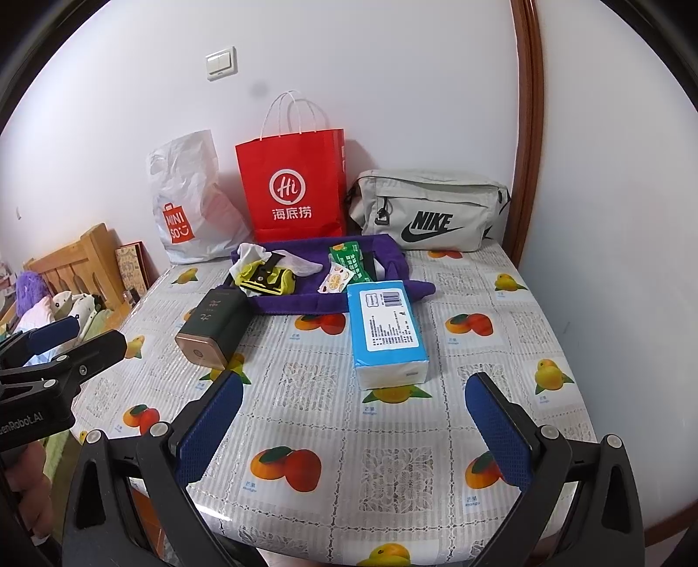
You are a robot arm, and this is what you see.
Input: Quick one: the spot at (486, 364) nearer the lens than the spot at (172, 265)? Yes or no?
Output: yes
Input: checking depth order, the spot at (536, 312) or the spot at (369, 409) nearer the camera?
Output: the spot at (369, 409)
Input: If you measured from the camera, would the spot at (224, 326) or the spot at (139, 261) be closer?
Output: the spot at (224, 326)
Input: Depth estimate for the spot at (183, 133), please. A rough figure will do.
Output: ~553 mm
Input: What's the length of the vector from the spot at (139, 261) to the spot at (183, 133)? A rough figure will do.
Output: ~515 mm
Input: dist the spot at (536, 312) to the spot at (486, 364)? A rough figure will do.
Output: ~190 mm
